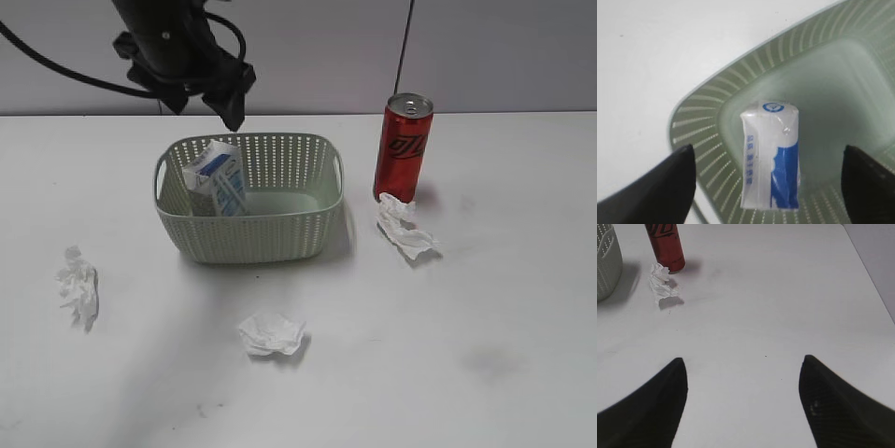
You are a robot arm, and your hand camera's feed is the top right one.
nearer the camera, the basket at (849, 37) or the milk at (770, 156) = the milk
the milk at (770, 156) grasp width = 1.4 inches
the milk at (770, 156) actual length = 2.7 inches
